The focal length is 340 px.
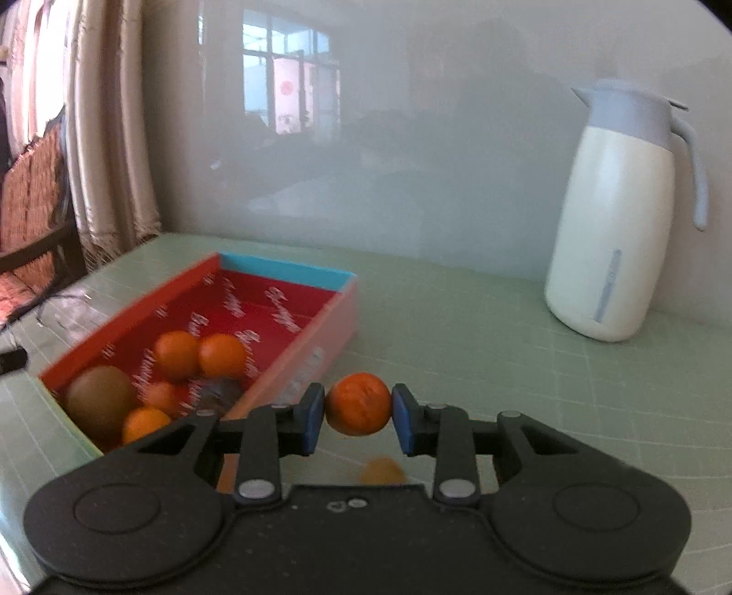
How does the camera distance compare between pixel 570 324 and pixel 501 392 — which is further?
pixel 570 324

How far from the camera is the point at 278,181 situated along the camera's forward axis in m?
0.519

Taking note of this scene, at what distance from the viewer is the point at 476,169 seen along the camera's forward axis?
1.295 feet

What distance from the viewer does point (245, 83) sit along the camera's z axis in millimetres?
453

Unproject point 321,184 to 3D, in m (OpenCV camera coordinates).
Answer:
(-0.057, -0.194, 0.493)

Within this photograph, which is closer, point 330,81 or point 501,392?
point 501,392

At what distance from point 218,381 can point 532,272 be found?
404 mm

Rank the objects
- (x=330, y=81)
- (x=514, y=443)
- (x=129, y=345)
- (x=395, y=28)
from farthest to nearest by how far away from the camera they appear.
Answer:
(x=330, y=81) > (x=395, y=28) > (x=129, y=345) > (x=514, y=443)

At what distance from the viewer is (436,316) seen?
35.1cm

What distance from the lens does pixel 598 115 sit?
22.7cm

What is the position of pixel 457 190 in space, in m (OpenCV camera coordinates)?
(0.129, -0.161, 0.418)

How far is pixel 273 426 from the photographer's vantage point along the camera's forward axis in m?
0.083

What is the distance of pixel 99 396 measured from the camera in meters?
0.186

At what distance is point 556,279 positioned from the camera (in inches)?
12.99

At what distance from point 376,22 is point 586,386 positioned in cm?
49.9

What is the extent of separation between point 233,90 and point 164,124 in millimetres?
211

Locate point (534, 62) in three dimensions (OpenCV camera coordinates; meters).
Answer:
(0.213, -0.305, 0.293)

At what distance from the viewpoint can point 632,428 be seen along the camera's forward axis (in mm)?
201

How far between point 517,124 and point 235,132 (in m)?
0.444

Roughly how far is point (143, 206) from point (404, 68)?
1.875ft

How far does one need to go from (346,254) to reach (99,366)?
1.205ft

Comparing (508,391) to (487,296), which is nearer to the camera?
(508,391)

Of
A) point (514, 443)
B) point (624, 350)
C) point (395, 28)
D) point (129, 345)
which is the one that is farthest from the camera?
point (395, 28)
